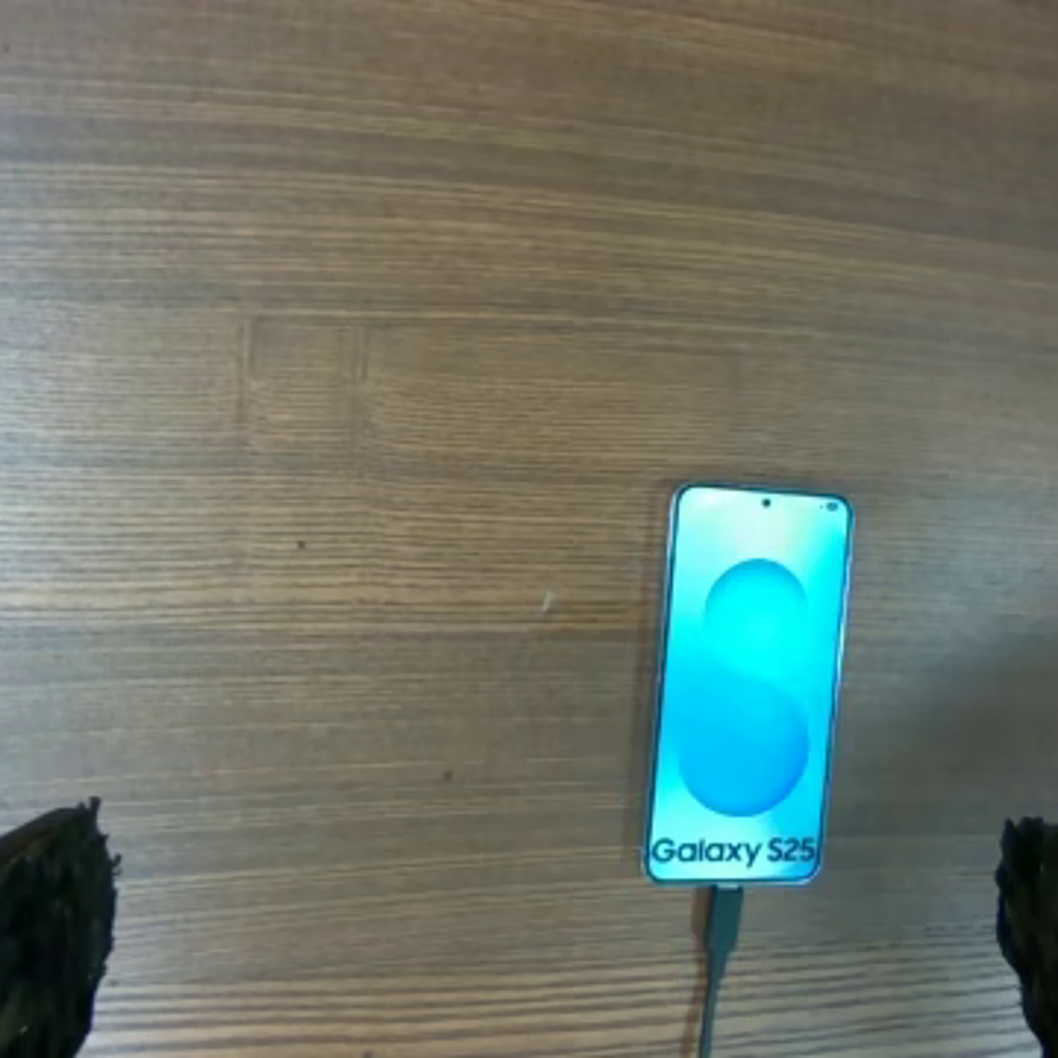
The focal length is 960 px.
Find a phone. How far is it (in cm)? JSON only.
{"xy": [759, 562], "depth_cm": 34.7}
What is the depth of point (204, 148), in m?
0.304
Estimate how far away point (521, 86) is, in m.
0.326
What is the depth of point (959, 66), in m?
0.364
